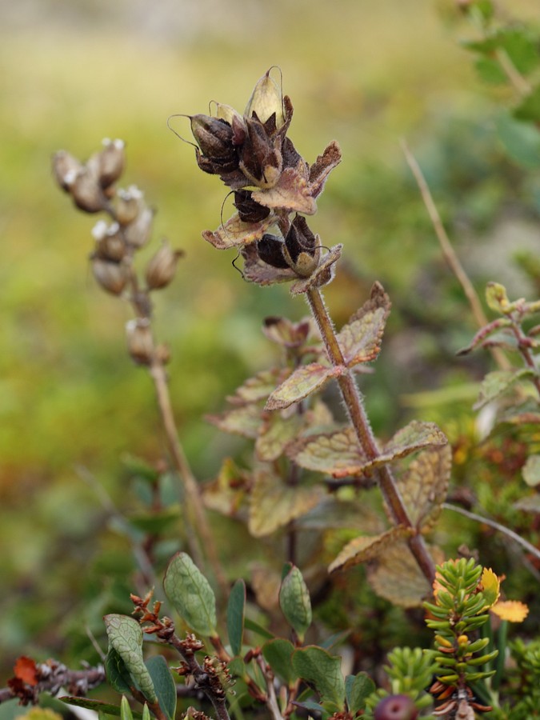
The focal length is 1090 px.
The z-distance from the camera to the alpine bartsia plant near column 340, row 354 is 234 millimeters.
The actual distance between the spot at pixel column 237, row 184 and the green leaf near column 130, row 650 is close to 95 millimeters.
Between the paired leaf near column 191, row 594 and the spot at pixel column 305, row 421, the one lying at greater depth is the spot at pixel column 305, row 421.
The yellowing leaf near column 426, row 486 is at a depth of 252 millimeters.
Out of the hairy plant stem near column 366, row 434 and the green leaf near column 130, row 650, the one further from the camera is the hairy plant stem.
